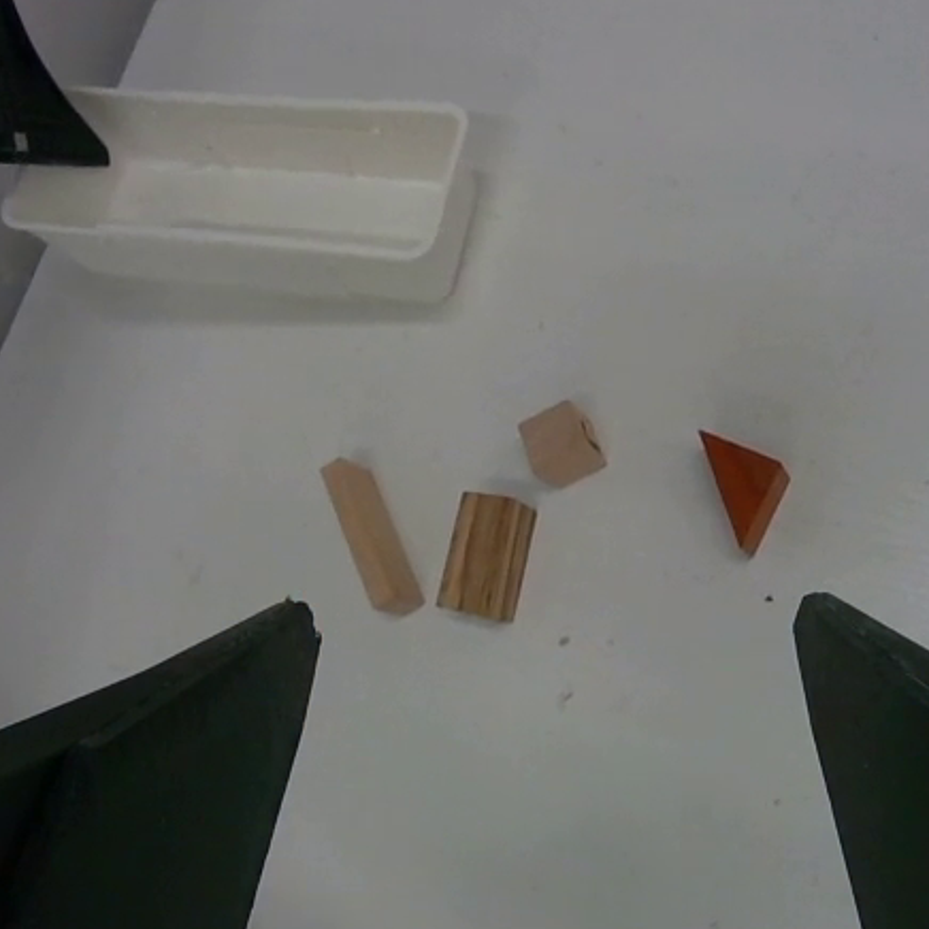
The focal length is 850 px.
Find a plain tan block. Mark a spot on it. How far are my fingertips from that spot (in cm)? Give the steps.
Where the fingertips would meet: pixel (554, 616), depth ≈ 14.9 cm
Plain tan block: pixel (363, 516), depth ≈ 44.8 cm
Ahead = object depth − fingertip depth = 44.8 − 14.9 = 29.9 cm
Right of the fingertips ≈ -11.2 cm
Down from the fingertips ≈ -1.4 cm
Distance = √(ahead² + right² + down²) = √(29.9² + (-11.2)² + (-1.4)²) = 32.0 cm
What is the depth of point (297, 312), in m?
0.533
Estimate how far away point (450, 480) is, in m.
0.461
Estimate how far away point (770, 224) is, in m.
0.426
